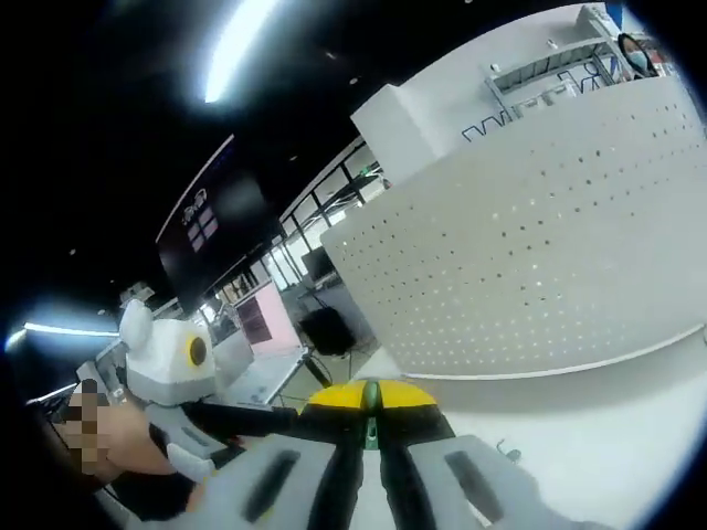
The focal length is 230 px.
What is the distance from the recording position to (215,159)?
0.515m

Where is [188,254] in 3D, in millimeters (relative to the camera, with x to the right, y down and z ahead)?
(-614, -56, 624)

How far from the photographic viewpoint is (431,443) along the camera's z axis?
5.2 cm

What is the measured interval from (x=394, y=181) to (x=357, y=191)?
1.459m

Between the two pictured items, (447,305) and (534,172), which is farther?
(447,305)

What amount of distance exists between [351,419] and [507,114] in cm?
280.8

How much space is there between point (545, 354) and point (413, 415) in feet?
1.097

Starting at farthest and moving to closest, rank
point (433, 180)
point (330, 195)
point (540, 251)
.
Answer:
point (330, 195) > point (433, 180) > point (540, 251)

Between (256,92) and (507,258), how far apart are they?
2466 mm

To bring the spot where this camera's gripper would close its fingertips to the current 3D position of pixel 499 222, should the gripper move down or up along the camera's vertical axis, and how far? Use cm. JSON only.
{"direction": "up", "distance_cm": 11.3}

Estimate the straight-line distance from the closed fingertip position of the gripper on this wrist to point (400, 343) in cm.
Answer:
35.0

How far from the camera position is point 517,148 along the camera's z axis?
190mm

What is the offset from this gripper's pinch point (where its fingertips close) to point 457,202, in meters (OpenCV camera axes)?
(0.099, -0.140, 0.138)

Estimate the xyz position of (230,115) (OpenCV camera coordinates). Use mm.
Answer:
(-1383, -1559, 1648)

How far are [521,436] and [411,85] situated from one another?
3.200 metres

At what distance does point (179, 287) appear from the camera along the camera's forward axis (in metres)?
0.675

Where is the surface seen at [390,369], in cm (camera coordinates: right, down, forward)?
(5.7, 25.6, 56.8)

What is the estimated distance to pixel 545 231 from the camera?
211 mm

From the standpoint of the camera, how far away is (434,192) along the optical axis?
27.8 centimetres

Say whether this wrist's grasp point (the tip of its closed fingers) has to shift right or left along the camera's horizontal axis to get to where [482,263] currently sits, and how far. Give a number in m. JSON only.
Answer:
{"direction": "right", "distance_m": 0.138}

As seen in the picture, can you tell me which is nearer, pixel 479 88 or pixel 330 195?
pixel 479 88

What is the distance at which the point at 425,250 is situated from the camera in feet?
1.072

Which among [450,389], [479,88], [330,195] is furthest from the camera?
[330,195]

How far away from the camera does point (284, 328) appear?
0.686m

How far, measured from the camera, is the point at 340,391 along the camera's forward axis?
0.089 metres

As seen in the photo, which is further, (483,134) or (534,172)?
(483,134)

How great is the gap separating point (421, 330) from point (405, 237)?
17.5 cm
